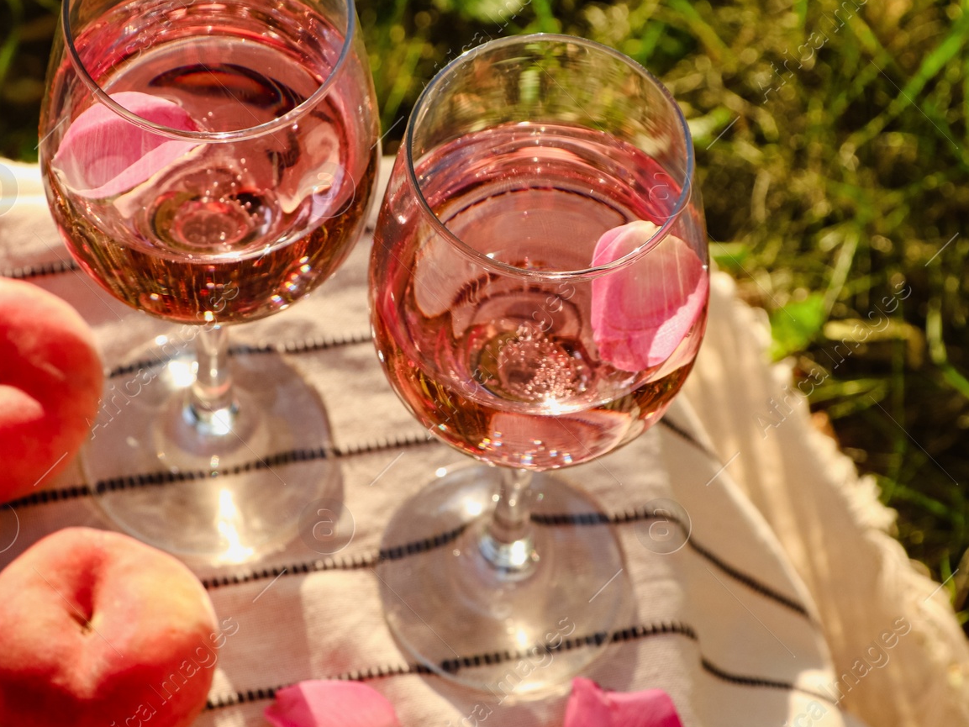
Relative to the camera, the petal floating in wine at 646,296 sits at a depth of 46 centimetres.
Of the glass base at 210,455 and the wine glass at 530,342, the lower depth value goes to the wine glass.
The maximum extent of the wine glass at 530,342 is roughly 16 centimetres.
